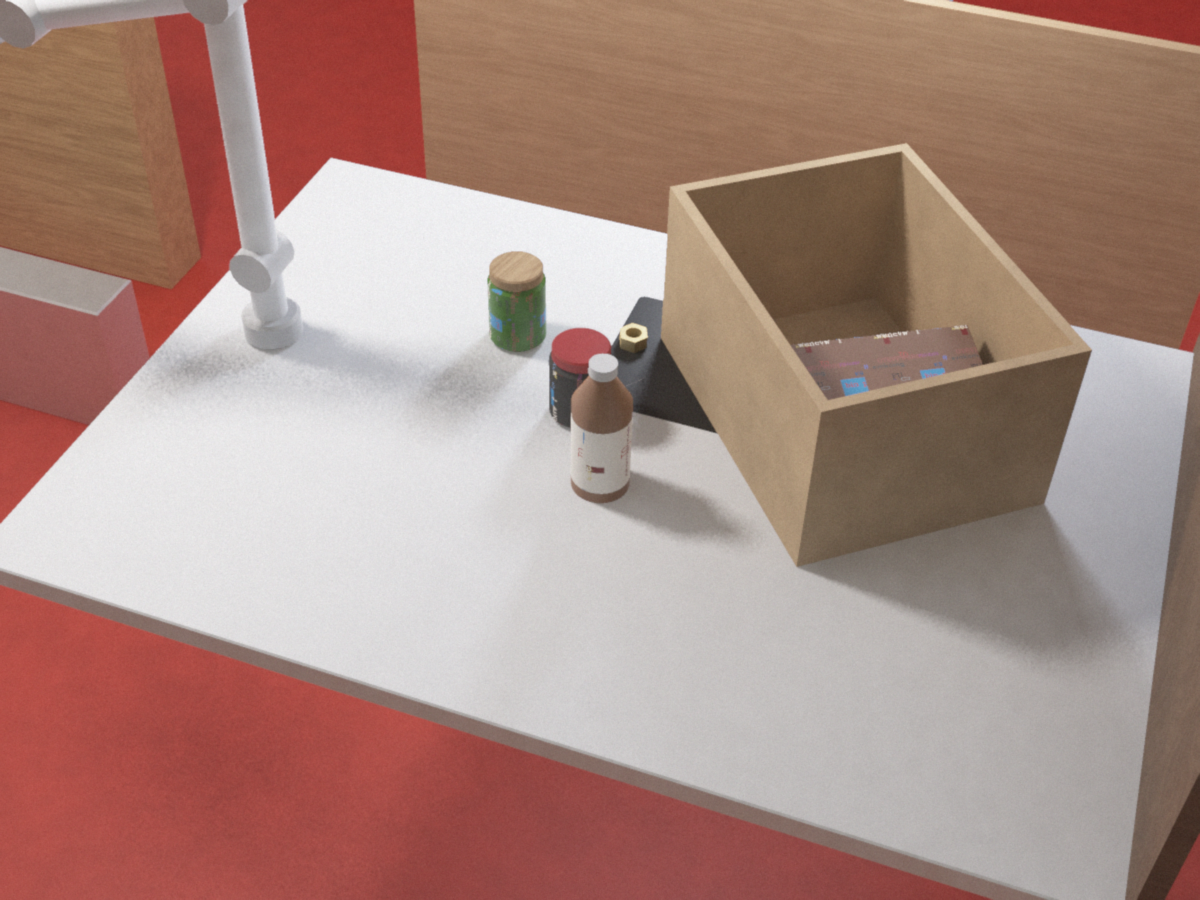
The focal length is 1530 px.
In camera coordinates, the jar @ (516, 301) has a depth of 180 cm.
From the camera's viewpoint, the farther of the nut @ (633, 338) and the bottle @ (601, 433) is the nut.
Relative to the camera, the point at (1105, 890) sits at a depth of 134 cm.
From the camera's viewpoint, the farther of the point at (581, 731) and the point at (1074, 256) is the point at (1074, 256).
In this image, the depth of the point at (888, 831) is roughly 138 cm.
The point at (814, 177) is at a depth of 178 cm.
